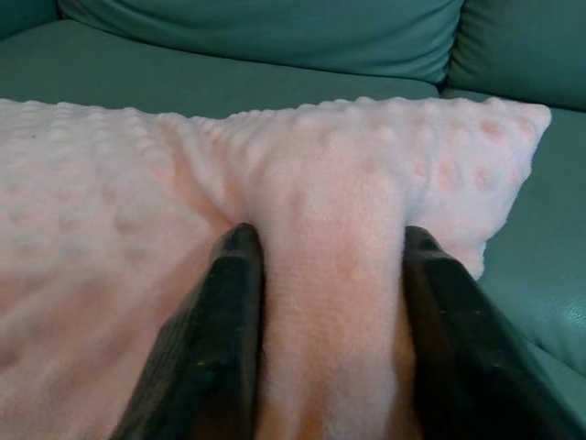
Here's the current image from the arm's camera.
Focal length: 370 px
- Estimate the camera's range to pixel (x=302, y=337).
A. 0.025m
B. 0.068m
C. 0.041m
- B
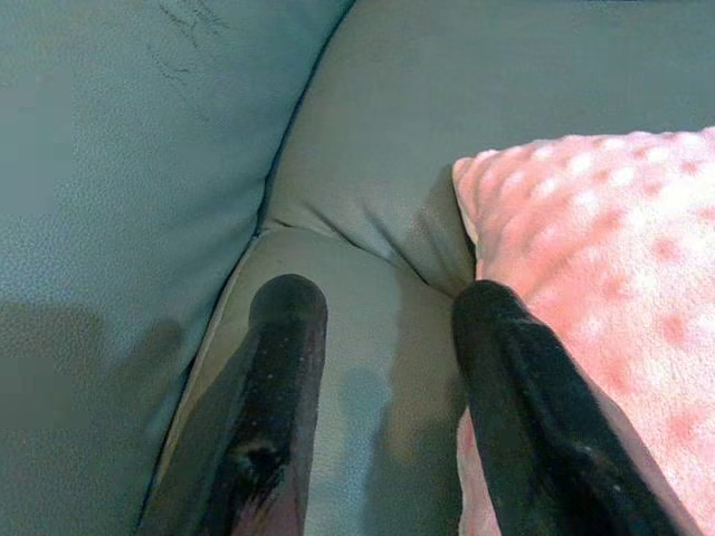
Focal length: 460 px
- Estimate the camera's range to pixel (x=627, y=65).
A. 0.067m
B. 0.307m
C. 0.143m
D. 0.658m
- B
